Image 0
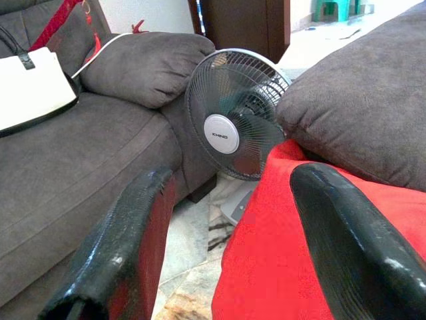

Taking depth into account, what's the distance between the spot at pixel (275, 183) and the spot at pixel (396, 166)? 15.1 centimetres or so.
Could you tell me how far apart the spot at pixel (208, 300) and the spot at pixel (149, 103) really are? About 56.3 centimetres apart.
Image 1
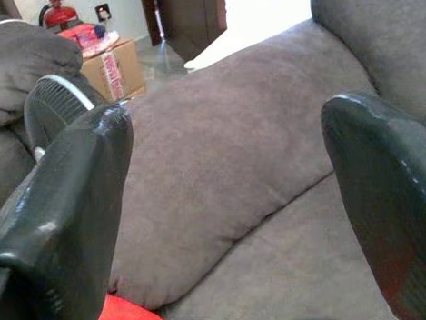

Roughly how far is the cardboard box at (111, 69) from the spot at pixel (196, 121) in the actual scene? About 78.5 centimetres.
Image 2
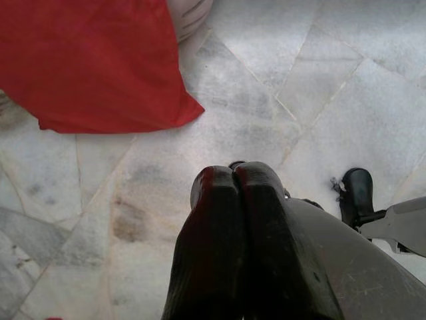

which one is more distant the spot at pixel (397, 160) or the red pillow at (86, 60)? The spot at pixel (397, 160) is further away.
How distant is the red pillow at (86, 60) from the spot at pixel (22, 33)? It's about 7.2 centimetres.
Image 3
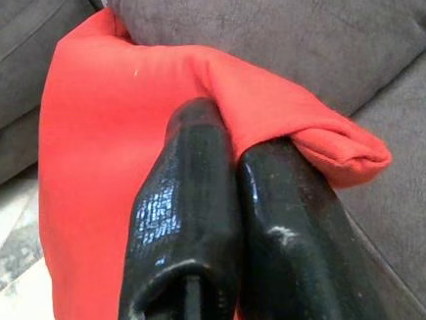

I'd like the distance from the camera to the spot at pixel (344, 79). It's about 26.2 centimetres away.
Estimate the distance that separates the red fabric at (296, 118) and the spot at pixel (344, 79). I get 21.0 centimetres.
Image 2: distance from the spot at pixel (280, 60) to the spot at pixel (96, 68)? That's roughly 41.0 centimetres.
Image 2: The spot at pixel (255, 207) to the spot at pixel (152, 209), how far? They're about 61.5 centimetres apart.
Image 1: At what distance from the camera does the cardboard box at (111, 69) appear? About 118.4 centimetres.
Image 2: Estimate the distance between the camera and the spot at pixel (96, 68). Roughly 37.8 centimetres from the viewpoint.
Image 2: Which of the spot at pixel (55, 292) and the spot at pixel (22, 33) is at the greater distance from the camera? Looks like the spot at pixel (55, 292).
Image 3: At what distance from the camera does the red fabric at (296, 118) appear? Approximately 6.9 centimetres.
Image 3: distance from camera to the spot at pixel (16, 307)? The camera is 76.1 centimetres from the spot at pixel (16, 307).
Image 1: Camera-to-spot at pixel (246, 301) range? It's 43.5 centimetres away.
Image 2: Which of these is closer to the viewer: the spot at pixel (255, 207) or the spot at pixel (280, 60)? The spot at pixel (255, 207) is closer to the camera.
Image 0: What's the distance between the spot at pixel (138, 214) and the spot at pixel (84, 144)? The distance is about 66.5 centimetres.
